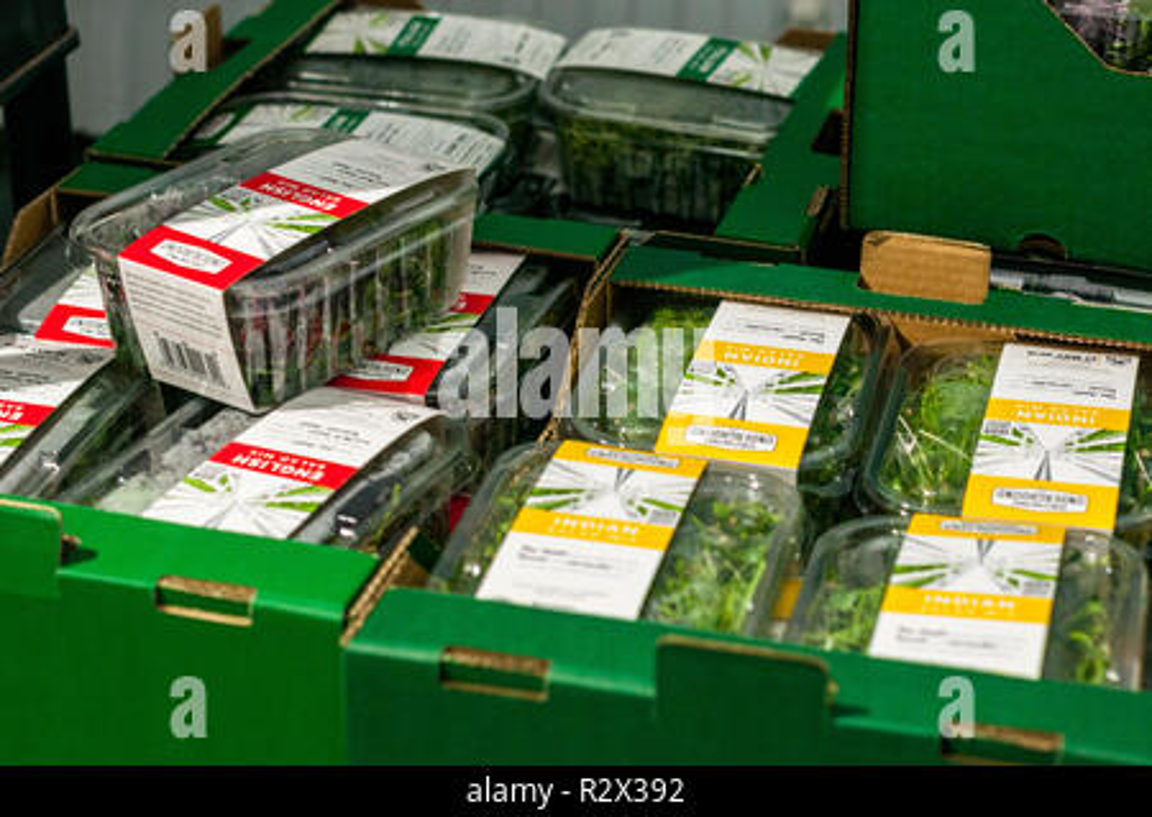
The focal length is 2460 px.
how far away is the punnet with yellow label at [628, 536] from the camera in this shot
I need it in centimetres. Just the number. 95.7
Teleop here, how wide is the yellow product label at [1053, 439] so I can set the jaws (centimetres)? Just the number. 7.5
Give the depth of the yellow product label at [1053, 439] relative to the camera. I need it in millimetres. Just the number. 1018
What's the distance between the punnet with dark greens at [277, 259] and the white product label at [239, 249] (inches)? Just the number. 0.6
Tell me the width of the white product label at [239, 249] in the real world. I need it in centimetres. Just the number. 8.9
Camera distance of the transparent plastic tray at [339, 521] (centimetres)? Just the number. 98.5
